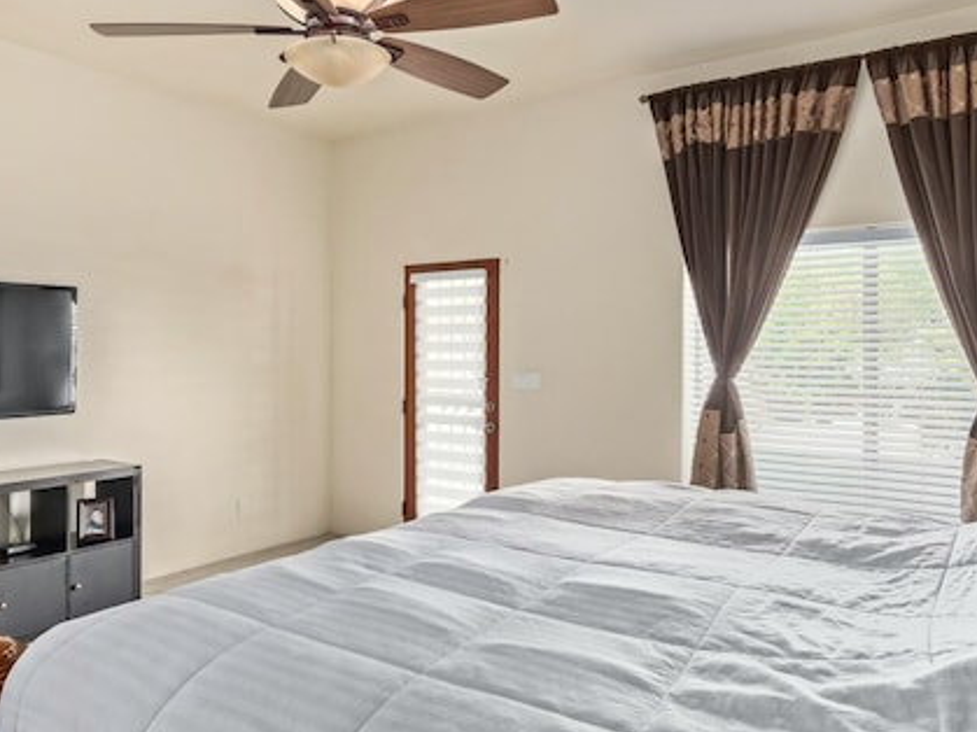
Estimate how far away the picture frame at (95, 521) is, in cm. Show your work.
Opposite edges: (94, 498), (94, 544)
True span ~ 23.0 cm
Span in the image = 544 - 498 = 46 px
Focal length ~ 790 px
Distance = focal length * true span / span in the image = 790 * 23.0 / 46 = 395.0 cm
